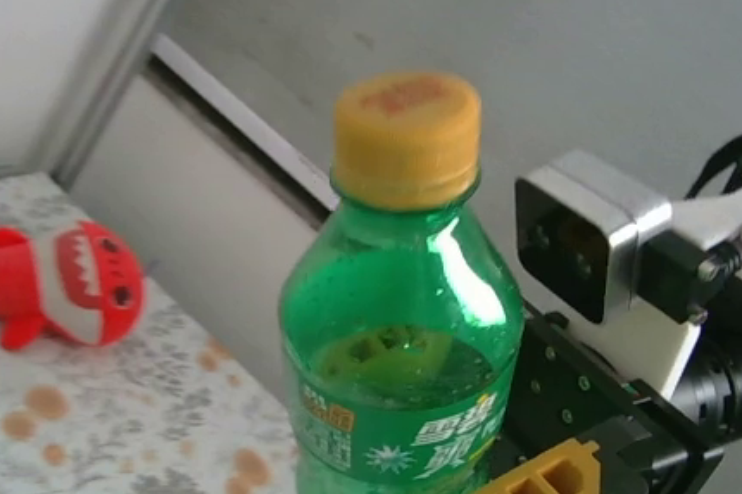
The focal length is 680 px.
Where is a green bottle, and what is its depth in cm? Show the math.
Position in the image: (401, 303)
Edge pixels: (281, 336), (522, 311)
Span in pixels = sqrt((522 - 281)**2 + (336 - 311)**2) = 242 px
Physical span ~ 5.9 cm
Depth = focal length * physical span / span in pixels = 680 * 5.9 / 242 = 16.6 cm
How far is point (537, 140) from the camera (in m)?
0.739
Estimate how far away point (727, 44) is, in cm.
65.3
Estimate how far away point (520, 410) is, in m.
0.249
